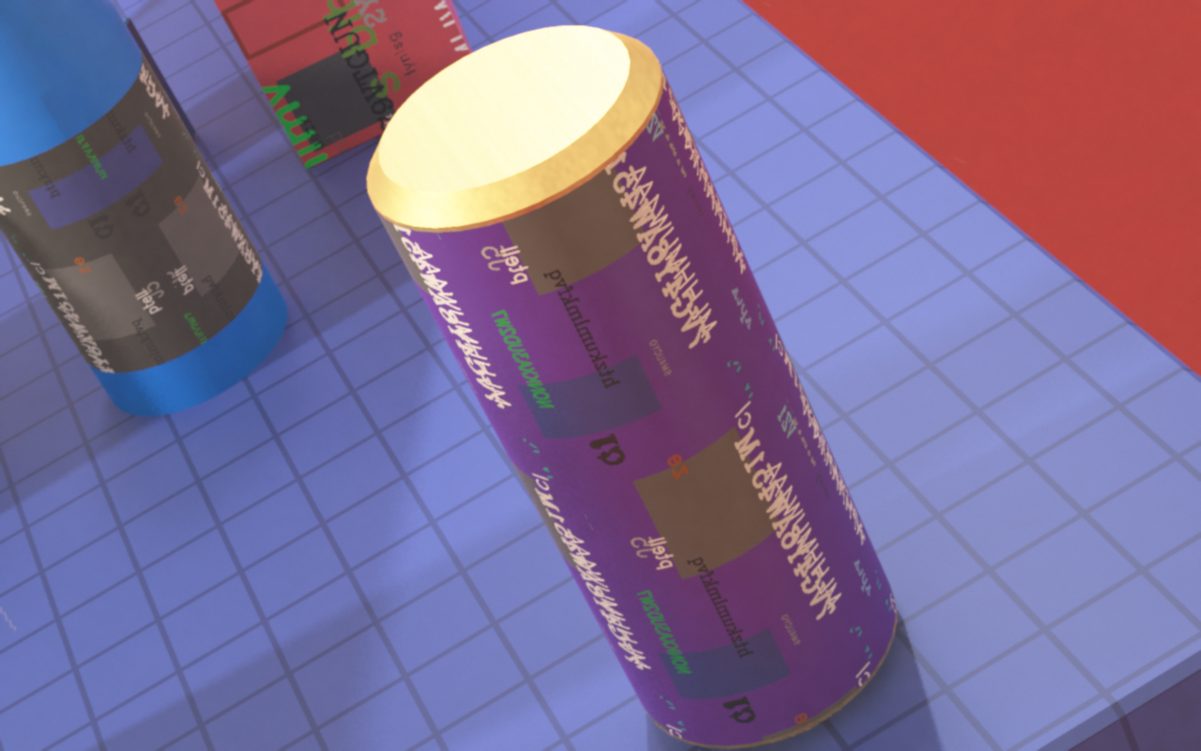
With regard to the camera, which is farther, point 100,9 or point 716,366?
point 100,9

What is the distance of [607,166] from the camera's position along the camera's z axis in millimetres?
410

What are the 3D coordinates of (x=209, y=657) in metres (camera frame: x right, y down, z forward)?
(-0.086, 0.062, 0.572)

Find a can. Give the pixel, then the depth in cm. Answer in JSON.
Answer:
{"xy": [637, 381], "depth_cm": 42.9}

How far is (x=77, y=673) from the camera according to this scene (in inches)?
23.07

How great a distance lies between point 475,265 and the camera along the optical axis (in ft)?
1.36

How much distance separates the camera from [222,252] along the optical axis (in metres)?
0.65

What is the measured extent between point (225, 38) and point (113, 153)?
0.21 m

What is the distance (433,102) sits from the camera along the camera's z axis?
43.7 centimetres

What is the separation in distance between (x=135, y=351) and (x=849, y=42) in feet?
5.37

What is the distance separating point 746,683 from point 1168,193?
4.860ft

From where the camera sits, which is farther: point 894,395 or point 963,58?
point 963,58

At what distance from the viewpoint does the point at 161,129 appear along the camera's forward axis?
627mm

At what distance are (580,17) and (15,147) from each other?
0.19 metres

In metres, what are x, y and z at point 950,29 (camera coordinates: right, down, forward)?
(0.295, -0.291, 2.175)

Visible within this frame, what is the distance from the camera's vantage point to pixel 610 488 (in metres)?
0.44

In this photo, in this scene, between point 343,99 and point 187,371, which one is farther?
point 343,99

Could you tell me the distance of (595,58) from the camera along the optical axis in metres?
0.43
